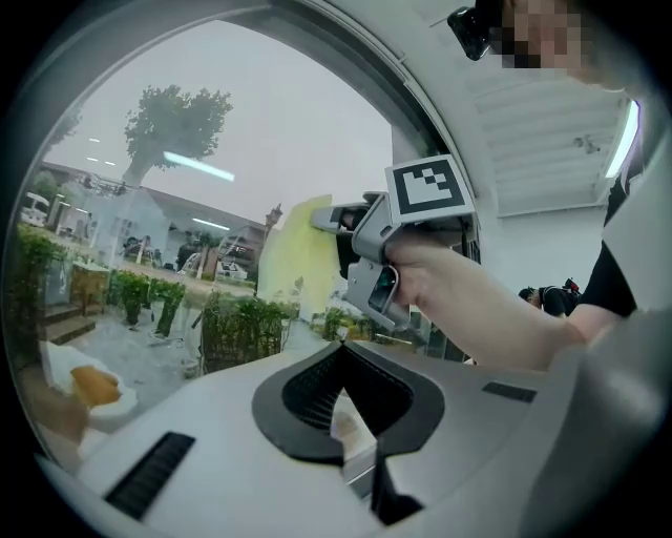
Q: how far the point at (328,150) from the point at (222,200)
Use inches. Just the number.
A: 17.6
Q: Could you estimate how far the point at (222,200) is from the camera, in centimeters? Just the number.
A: 35.4
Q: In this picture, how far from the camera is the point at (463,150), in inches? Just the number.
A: 40.2
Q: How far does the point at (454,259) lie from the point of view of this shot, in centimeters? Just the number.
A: 12.5
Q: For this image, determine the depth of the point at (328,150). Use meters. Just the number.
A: 0.561
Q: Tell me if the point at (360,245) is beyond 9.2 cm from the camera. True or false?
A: True.
